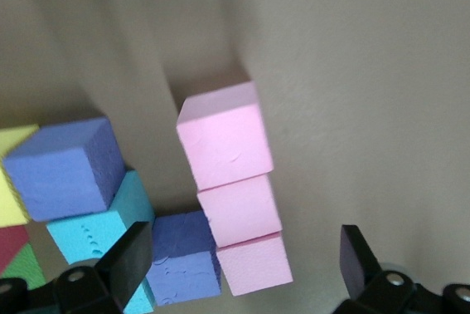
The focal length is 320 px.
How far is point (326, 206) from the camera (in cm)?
35.3
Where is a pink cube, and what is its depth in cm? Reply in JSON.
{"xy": [239, 208], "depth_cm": 26.1}
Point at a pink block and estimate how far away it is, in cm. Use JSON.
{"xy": [219, 125], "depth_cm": 23.6}
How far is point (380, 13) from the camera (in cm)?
27.8
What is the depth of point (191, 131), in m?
0.234
